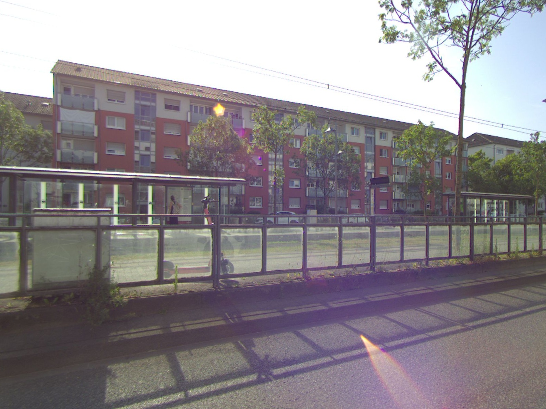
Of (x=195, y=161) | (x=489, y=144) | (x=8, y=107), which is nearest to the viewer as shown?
(x=8, y=107)

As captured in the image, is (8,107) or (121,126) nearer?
(8,107)

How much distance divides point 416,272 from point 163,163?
3579 centimetres

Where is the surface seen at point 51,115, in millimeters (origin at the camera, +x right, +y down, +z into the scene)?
(-21452, -8356, 33834)

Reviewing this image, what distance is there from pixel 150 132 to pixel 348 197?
2824 centimetres

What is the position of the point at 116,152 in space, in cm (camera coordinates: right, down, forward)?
(-1637, -521, 3622)

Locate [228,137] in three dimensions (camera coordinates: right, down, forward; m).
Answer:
(-3.67, -5.45, 28.61)

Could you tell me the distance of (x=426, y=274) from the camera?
6270mm

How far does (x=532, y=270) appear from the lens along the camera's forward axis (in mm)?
6954

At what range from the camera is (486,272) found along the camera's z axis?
21.9ft

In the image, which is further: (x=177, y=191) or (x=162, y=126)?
(x=162, y=126)

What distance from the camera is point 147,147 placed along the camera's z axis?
37.7 metres

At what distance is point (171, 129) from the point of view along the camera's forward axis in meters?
38.9

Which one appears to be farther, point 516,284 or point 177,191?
point 177,191

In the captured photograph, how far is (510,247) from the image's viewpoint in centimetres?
777

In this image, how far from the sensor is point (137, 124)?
37.3 metres

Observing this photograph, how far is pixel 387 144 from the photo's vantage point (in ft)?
174

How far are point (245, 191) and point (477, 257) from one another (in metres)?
36.3

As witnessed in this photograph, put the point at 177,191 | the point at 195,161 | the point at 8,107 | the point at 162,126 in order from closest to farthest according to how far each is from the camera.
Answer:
the point at 177,191, the point at 8,107, the point at 195,161, the point at 162,126

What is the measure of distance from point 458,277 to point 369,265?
1842mm

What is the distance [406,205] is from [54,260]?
58184mm

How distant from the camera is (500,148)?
67316 mm

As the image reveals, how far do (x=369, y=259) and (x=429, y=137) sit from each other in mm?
20373
